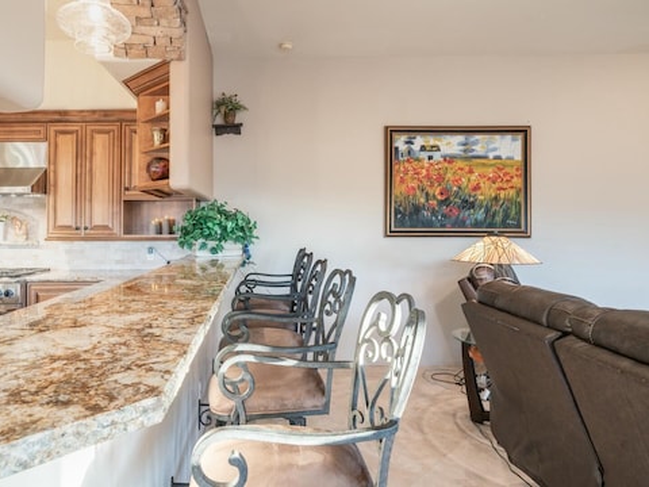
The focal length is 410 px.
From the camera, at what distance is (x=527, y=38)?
3663mm

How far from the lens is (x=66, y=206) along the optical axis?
3.59m

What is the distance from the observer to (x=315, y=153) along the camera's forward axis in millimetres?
3867

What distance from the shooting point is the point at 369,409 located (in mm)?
1193

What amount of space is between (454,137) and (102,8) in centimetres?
302

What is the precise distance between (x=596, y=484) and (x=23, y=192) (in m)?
4.21

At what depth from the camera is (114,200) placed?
11.9ft

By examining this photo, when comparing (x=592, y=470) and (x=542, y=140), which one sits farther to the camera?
(x=542, y=140)

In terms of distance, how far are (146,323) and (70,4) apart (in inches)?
79.8

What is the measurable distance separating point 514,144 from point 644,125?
1.20 m

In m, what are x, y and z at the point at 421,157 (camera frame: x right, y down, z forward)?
(0.89, -0.80, 3.90)

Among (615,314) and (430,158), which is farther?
(430,158)

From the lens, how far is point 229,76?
12.5 ft

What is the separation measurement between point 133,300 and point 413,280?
9.95 feet

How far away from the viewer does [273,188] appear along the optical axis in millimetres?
3832

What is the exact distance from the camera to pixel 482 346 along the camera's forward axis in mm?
2124

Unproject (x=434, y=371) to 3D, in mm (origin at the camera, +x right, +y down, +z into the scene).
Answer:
(978, 1149, 3776)

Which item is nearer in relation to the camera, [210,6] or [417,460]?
[417,460]

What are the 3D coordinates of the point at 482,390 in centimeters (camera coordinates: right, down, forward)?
(109, 102, 296)

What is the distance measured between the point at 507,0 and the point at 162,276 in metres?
3.08

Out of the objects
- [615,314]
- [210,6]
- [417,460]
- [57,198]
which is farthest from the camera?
[57,198]

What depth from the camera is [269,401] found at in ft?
4.64

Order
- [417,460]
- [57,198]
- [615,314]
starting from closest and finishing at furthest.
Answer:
1. [615,314]
2. [417,460]
3. [57,198]
